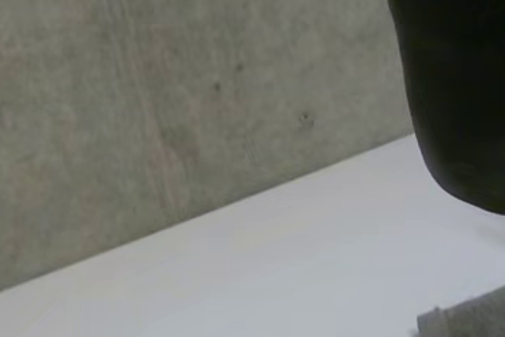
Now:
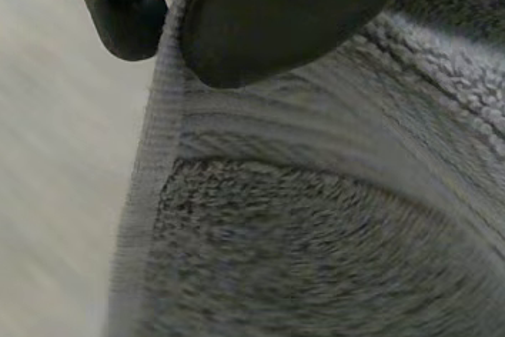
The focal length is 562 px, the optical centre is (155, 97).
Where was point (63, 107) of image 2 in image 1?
out of view
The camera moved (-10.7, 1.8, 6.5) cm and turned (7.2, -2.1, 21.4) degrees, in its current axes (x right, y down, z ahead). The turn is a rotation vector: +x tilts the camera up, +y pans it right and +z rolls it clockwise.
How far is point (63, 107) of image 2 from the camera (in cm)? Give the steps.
In image 1: out of view, so can't triangulate
Estimated depth: about 56.7 cm
